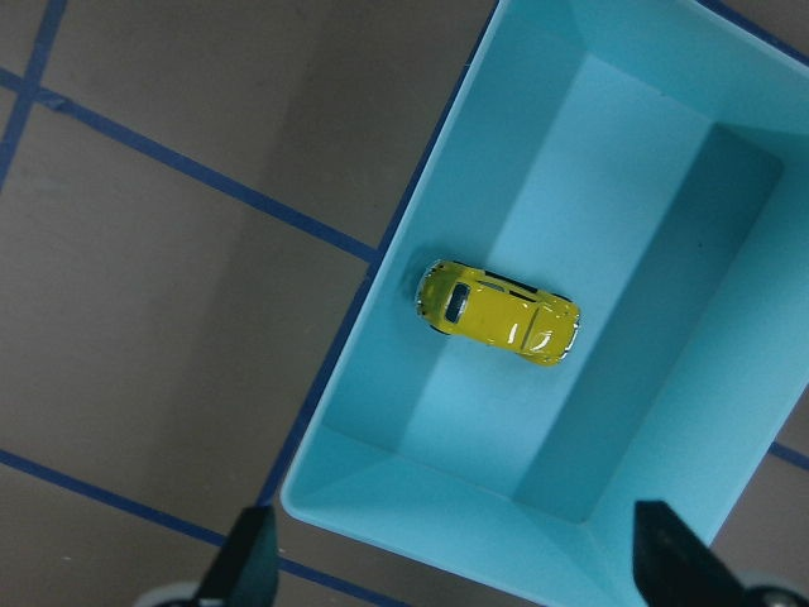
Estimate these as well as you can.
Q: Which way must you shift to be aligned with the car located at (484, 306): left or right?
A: right
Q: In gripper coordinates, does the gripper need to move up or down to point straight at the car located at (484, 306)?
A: up
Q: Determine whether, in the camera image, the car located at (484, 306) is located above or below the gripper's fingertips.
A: above
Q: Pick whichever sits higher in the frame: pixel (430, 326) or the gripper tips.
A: pixel (430, 326)
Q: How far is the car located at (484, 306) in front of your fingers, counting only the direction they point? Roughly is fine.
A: 21 centimetres
